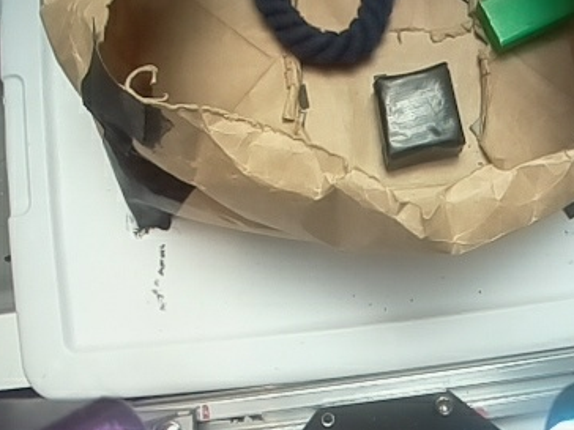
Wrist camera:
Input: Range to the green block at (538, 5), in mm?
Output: 268 mm.
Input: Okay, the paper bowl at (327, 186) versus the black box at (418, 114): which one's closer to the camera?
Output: The paper bowl.
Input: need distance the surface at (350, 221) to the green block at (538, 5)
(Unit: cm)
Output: 18 cm.
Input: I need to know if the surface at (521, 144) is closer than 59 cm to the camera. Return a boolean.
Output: True
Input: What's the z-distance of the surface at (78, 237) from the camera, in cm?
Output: 30 cm.
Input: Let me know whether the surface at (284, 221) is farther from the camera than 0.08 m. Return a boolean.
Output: True
